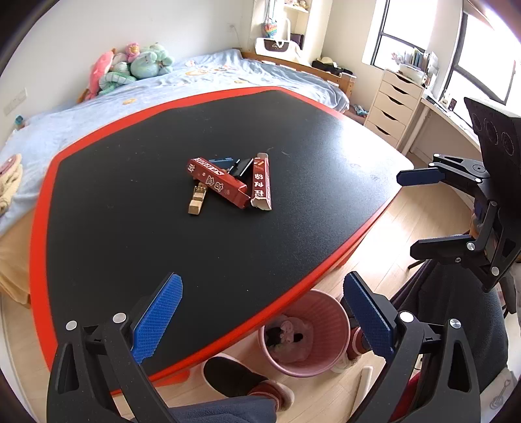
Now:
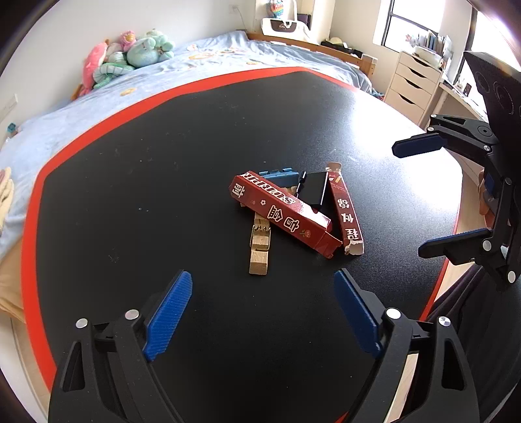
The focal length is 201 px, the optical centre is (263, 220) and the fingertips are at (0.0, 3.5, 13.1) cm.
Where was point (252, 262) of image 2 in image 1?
[190, 206]
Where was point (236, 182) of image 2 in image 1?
[190, 163]
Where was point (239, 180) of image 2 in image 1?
[192, 162]
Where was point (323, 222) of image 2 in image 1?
[239, 185]
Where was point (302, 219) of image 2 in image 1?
[225, 183]
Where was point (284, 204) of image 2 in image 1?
[215, 175]
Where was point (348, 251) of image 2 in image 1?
[254, 203]
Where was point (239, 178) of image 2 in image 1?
[192, 161]
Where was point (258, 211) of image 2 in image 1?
[201, 180]
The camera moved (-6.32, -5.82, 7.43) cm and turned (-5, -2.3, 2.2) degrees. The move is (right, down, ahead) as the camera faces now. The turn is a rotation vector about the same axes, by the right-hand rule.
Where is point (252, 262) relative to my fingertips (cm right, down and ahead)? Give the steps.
Same point in image 1: (190, 206)
Lens distortion: small
Corrected for the turn = (190, 206) rotated by (5, 2.3, -2.2) degrees = (198, 191)
Parallax in y = 191 - 262 = -71 px
Pixels from centre = 191 - 220 = -29 px
Depth = (focal length * move down - pixels from centre * move ahead) / parallax = (201 * (-5.82) - (-29) * 7.43) / (-71) = (-1169.82 - (-215.47)) / (-71) = -954.35 / (-71) = 13.4 cm
Right of the camera = (x - centre x) * depth / focal length = (252 - 263) * 13.4 / 201 = -0.7 cm
Down from the camera = (y - centre y) * depth / focal length = (262 - 220) * 13.4 / 201 = 2.8 cm
Offset = (right, down, depth) - fingertips = (-0.7, 2.8, 13.4) - (0.0, 3.5, 13.1) = (-0.7, -0.7, 0.3) cm
Between the fingers? maybe
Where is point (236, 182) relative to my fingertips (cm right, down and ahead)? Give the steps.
Same point in image 1: (190, 163)
Lens distortion: too large to triangulate
Estimated depth: about 15.2 cm
Right of the camera = (x - centre x) * depth / focal length = (236 - 263) * 15.2 / 201 = -2.0 cm
Down from the camera = (y - centre y) * depth / focal length = (182 - 220) * 15.2 / 201 = -2.9 cm
Offset = (right, down, depth) - fingertips = (-2.0, -2.9, 15.2) - (0.0, 3.5, 13.1) = (-2.0, -6.4, 2.1) cm
Between the fingers? no
